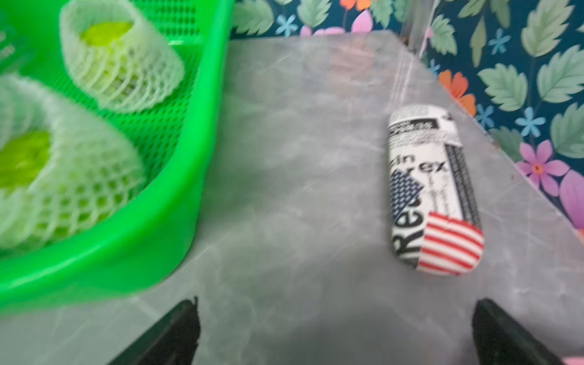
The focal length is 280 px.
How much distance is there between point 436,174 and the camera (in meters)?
0.20

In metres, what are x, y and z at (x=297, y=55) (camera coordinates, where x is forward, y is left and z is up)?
(0.376, -0.010, 0.166)

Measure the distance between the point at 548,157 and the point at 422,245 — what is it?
0.21 m

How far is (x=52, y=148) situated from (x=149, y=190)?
2.91 inches

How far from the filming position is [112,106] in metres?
0.27

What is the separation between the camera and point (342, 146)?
26.4cm

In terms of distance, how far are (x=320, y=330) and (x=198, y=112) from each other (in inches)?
5.36

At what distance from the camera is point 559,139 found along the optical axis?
24.1cm

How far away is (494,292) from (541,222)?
9.3cm

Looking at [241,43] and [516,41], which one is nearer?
[516,41]

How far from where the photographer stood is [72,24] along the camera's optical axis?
243 millimetres

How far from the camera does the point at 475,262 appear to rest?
17.0 centimetres

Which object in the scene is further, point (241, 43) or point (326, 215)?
point (241, 43)

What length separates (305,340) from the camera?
0.17 m

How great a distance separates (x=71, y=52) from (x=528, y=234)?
0.40 meters

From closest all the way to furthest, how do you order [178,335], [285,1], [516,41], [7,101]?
[178,335], [7,101], [516,41], [285,1]

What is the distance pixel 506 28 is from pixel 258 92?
29.1cm

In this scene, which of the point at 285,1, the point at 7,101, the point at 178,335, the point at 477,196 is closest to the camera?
the point at 178,335

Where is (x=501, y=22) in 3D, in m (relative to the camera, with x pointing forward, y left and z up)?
(0.278, -0.242, 0.173)

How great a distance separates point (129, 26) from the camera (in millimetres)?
262

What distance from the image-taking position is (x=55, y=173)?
0.15 metres

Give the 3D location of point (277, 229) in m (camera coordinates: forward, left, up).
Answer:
(0.214, 0.009, -0.032)

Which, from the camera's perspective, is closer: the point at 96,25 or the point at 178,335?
the point at 178,335
